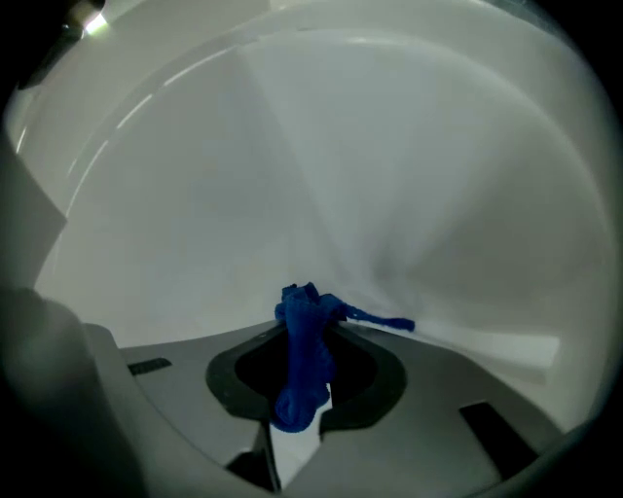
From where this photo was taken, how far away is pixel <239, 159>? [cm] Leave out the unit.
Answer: 18.4
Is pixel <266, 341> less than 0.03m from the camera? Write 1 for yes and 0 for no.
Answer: 0
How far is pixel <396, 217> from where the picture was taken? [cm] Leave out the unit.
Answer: 14.2
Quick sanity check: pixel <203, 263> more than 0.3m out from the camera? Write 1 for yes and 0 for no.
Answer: 0
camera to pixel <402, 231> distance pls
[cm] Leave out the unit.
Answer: 14.0
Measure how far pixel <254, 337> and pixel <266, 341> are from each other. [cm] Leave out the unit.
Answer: 0.9
